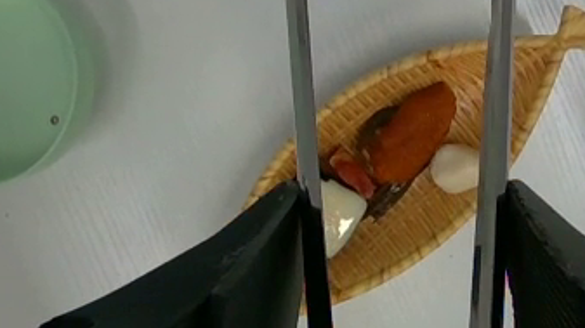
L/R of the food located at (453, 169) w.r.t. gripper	right
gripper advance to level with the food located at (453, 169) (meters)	0.151
